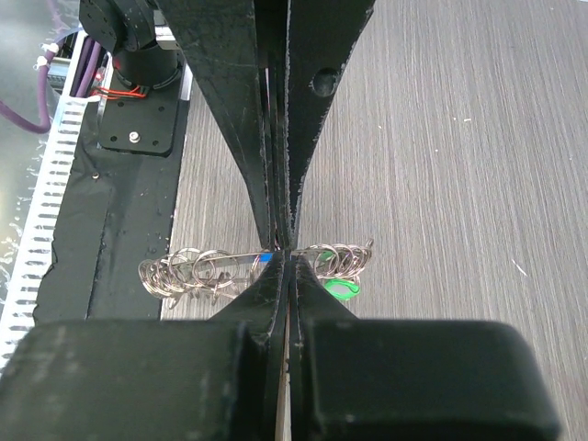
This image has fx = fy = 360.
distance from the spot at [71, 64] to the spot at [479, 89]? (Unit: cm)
48 cm
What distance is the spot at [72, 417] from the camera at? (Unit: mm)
29 mm
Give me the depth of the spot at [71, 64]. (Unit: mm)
383 mm
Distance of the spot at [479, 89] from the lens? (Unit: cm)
46 cm
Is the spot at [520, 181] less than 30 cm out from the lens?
No
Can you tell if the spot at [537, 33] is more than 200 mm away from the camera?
Yes
